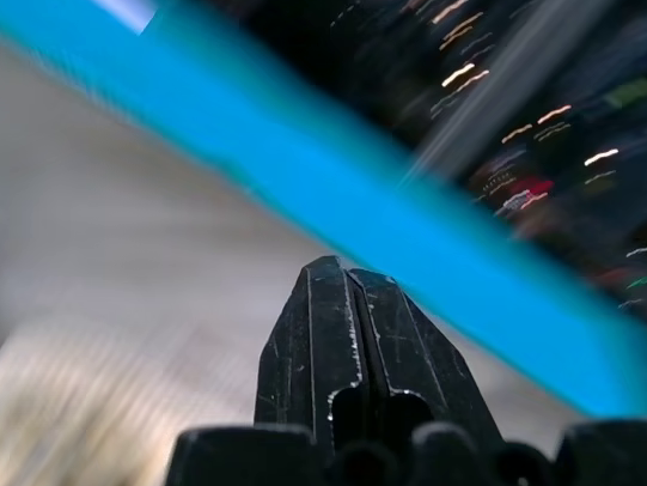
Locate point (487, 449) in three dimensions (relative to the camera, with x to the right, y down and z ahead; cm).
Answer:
(2.1, 2.7, 6.0)

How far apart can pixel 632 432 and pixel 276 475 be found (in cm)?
4.4

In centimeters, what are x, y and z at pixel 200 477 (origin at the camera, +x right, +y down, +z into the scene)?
(-1.4, 2.6, 5.1)

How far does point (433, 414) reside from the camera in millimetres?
62

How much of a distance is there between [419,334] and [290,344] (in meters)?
0.020

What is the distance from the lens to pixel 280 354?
0.071 meters

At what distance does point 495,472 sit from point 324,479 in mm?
21

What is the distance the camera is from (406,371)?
6.6 centimetres

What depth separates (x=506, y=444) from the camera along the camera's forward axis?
6.2cm

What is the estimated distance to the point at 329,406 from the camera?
2.39 inches

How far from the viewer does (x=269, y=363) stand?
7.2 centimetres

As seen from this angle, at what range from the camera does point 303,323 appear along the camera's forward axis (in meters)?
0.074

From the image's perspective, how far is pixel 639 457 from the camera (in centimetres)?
5.5

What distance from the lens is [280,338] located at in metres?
0.074

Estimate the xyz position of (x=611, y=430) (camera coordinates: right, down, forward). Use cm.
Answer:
(3.6, 2.3, 5.9)
